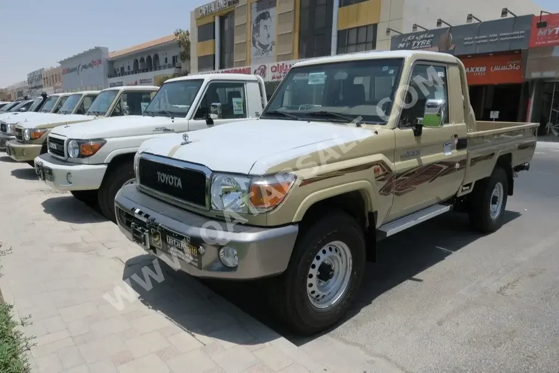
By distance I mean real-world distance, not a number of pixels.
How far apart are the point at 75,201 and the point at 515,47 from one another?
20427 millimetres

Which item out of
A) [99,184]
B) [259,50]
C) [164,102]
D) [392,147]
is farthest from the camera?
[259,50]

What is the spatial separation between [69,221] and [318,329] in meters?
4.34

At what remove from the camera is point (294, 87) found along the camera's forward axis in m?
4.51

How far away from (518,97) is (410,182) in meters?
21.6

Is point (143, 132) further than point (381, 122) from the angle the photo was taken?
Yes

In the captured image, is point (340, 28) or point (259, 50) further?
point (259, 50)

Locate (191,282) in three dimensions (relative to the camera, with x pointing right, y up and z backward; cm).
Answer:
(-84, -92, -404)

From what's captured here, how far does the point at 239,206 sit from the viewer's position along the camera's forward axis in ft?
9.25

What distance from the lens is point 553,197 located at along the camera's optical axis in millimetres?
8078

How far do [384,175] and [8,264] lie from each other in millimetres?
3900

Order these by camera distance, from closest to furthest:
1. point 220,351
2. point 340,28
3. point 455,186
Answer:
point 220,351
point 455,186
point 340,28

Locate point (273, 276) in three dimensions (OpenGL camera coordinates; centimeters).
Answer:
(-4, -62, -292)

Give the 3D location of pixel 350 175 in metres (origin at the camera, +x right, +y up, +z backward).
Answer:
(0.54, 0.08, -3.22)

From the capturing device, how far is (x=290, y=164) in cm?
288

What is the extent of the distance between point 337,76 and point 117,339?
3014 mm

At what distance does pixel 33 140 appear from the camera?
8133 millimetres

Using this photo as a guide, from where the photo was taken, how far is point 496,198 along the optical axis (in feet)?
19.4

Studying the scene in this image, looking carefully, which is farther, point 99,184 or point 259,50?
point 259,50

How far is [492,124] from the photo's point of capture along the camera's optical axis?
6.57 meters

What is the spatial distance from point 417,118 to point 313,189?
1498mm

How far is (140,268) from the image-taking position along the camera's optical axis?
4352mm

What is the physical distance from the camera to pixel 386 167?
3.57m
